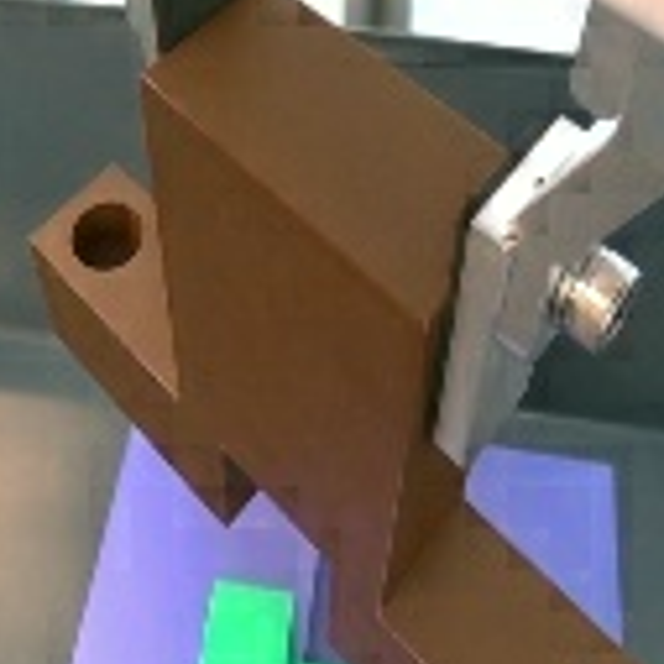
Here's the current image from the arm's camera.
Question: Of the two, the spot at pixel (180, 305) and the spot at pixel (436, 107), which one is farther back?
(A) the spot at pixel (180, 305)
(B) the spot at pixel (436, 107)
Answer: (A) the spot at pixel (180, 305)

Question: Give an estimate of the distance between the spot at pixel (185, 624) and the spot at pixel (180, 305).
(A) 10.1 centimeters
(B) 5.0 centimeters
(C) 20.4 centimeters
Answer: (C) 20.4 centimeters

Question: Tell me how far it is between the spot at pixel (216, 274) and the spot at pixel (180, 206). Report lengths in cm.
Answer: 1.1 centimeters

